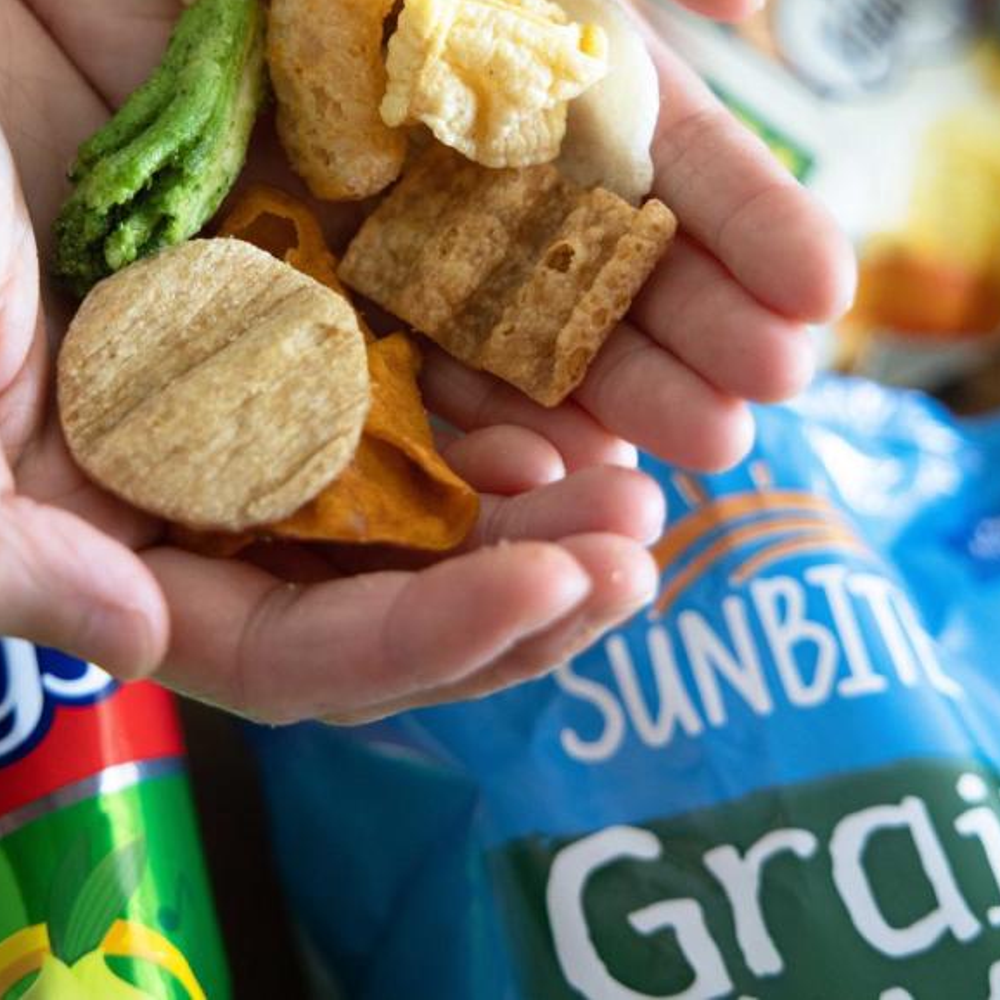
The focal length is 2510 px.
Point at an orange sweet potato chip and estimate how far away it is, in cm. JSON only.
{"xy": [391, 428], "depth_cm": 35.2}
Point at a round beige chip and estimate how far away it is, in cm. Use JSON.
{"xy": [213, 386], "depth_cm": 35.2}
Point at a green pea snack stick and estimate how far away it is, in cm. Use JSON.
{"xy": [168, 142], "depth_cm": 36.0}
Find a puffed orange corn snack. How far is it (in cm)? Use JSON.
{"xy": [336, 49], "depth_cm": 37.0}
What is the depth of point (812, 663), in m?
0.388
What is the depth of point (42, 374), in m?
0.355
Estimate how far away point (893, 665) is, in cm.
38.7
